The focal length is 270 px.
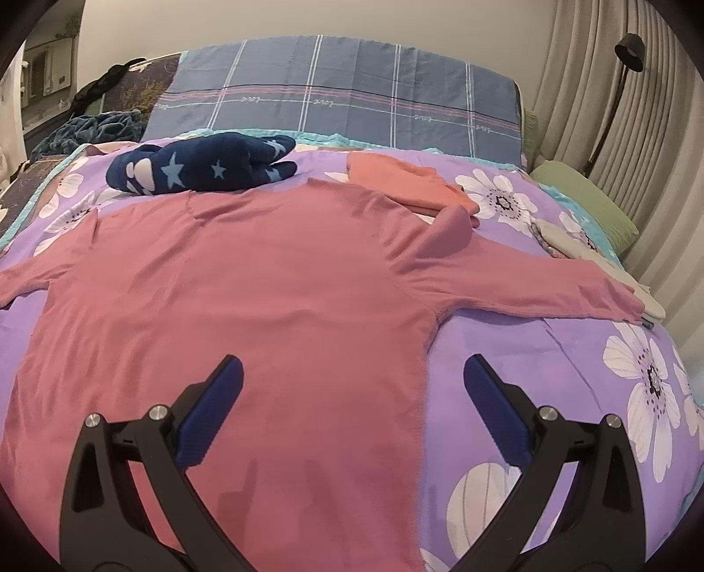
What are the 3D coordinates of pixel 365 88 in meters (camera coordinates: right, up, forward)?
(0.048, 0.686, 0.797)

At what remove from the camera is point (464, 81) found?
32.44 inches

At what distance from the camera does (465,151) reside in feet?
2.843

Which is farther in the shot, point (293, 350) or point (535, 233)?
point (535, 233)

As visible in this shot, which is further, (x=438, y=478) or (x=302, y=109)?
(x=302, y=109)

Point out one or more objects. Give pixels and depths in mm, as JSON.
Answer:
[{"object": "pink long-sleeved shirt", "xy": [247, 299], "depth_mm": 212}, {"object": "navy star-patterned garment", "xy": [207, 165], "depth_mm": 320}, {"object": "purple flowered bedspread", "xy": [550, 365], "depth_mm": 179}, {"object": "plaid pillow", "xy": [343, 101], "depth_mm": 792}, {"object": "orange folded garment", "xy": [409, 185], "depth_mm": 382}]

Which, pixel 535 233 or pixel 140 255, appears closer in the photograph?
pixel 140 255

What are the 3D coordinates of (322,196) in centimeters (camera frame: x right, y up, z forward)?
(-3.6, 10.0, 31.9)

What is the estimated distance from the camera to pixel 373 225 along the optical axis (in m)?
0.293

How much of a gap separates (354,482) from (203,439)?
0.097m

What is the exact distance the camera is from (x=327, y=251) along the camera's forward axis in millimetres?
260

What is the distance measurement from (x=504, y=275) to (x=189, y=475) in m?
0.318

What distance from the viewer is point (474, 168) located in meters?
0.619

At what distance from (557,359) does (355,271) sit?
206mm

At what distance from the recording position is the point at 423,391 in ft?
0.550

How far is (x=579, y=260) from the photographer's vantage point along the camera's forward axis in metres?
0.285

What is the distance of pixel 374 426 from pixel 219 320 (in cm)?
13.8

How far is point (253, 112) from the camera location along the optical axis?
0.736 metres
